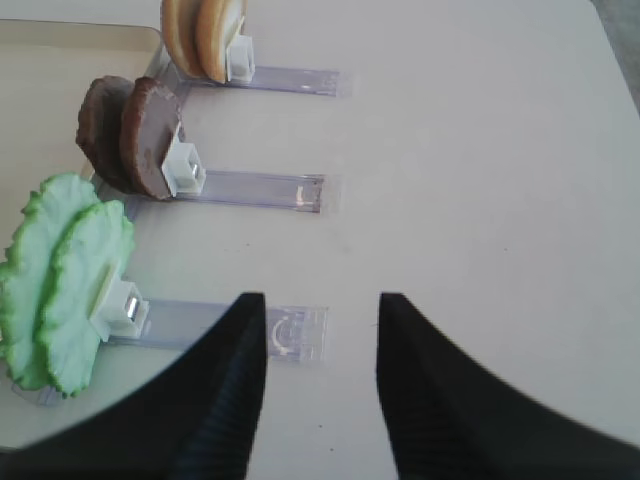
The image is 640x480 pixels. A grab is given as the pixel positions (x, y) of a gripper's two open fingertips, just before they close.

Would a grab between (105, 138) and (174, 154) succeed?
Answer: Yes

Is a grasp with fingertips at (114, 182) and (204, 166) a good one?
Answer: No

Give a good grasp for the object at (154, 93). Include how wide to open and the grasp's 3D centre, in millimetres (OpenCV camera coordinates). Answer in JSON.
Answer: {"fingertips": [[112, 122], [186, 127]], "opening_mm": 56, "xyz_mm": [-128, -74, 364]}

